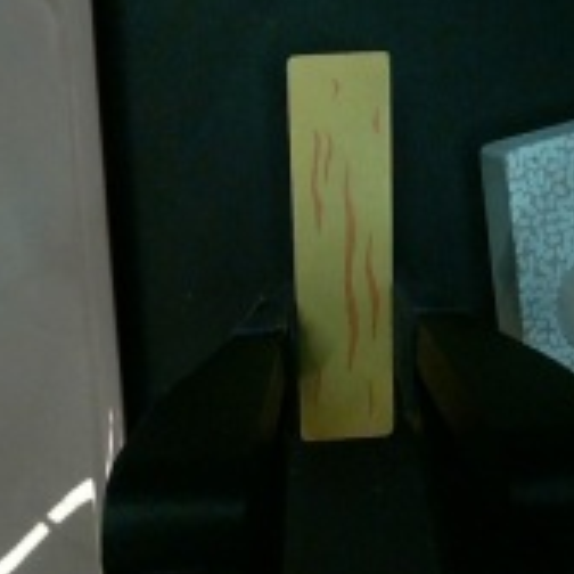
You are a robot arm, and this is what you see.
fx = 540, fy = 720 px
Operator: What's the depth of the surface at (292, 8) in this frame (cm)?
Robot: Approx. 13.8 cm
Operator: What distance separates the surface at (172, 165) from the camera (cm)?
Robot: Approx. 14.4 cm
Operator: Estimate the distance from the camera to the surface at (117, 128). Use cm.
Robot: Approx. 14.3 cm
